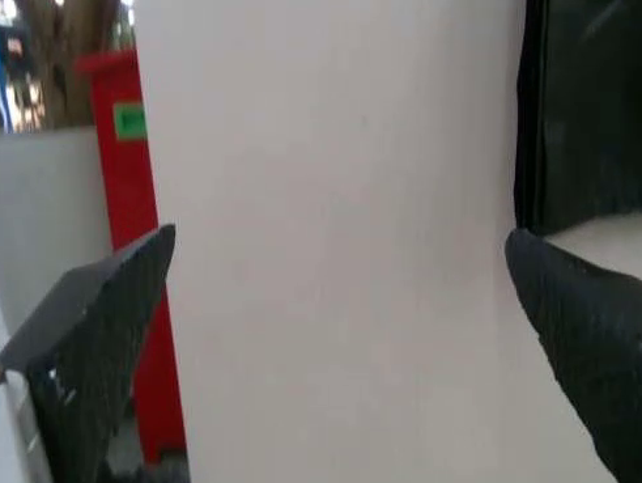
The camera is separated from the spot at pixel (421,117) by 48.9 cm.
The camera depth at the spot at pixel (489,426) is 56.5 cm.
Along the camera's viewing axis, the spot at pixel (331,278) is 54.3 cm out.
The camera is separated from the spot at pixel (328,249) by 53.5 cm.
Going straight from the spot at pixel (300,354) to the spot at pixel (421,117) covers 27.5 cm.
